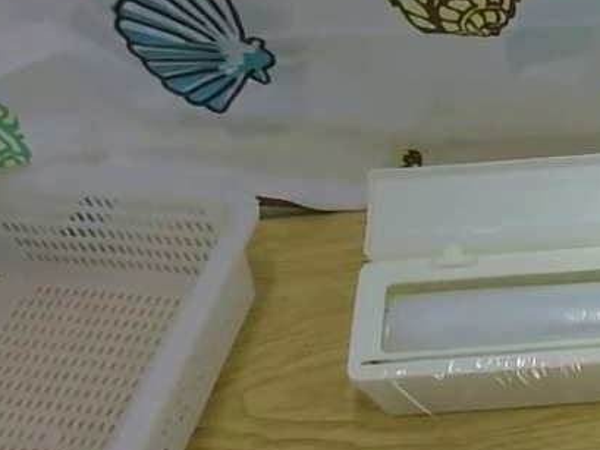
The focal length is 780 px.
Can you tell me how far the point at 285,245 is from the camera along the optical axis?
0.64 metres

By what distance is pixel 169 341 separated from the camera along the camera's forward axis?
0.49 meters

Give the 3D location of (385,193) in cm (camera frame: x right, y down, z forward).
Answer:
(5.3, -2.3, 52.3)

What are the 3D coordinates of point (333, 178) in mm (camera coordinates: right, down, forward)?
(25, -39, 623)

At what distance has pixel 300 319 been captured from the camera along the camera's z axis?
1.966 ft

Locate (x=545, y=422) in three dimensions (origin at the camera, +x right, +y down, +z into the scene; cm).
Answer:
(14.9, 14.1, 47.7)

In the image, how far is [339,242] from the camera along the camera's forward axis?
63.7 cm

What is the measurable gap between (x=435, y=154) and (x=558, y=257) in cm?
16.7

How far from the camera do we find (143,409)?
18.38 inches

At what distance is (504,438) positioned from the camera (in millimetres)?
482

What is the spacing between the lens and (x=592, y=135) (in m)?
0.54

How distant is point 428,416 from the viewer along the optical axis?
20.00 inches

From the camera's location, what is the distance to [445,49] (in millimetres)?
490
